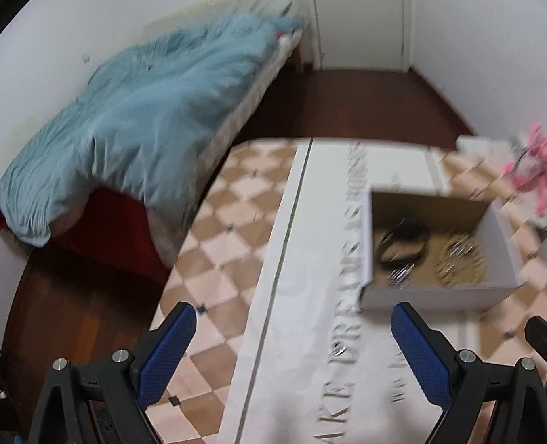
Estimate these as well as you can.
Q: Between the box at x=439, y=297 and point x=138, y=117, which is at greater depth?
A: point x=138, y=117
